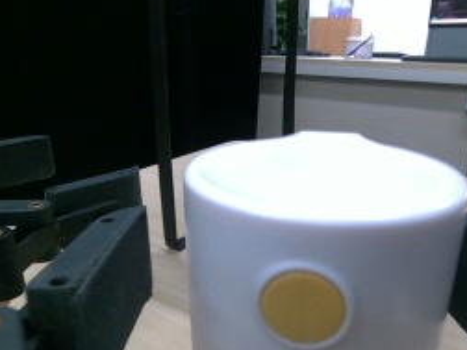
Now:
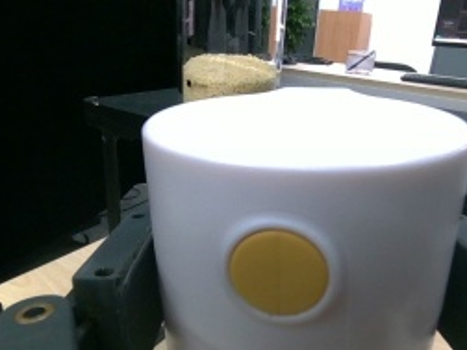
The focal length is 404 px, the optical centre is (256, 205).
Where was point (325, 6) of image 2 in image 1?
[315, 14]
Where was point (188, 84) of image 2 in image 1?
out of view
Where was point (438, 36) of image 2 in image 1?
[434, 17]
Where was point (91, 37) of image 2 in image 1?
[93, 30]
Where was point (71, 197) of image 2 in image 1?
hidden
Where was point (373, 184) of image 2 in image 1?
moved
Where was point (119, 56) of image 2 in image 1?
[121, 49]
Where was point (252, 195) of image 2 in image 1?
moved
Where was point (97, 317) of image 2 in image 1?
on the gripper
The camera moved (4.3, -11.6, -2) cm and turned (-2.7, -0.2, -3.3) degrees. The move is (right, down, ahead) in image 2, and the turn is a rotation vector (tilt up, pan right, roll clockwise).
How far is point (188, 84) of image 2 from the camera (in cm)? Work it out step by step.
Same point in image 1: out of view, so can't triangulate
Depth ≈ 22.1 cm
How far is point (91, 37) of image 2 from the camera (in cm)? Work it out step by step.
Same point in image 1: (93, 30)
Lens distortion: small
Without the rotation = (93, 30) rotated by (2.7, 0.2, 3.3) degrees = (102, -2)
Disparity in y = -2 - 37 = -39 px
Pixels from centre = -2 - 205 = -207 px
Depth = (focal length * move down - pixels from centre * move ahead) / disparity = (404 * (-11.6) - (-207) * (-2)) / (-39) = (-4686.4 - 414) / (-39) = -5100.4 / (-39) = 130.8 cm
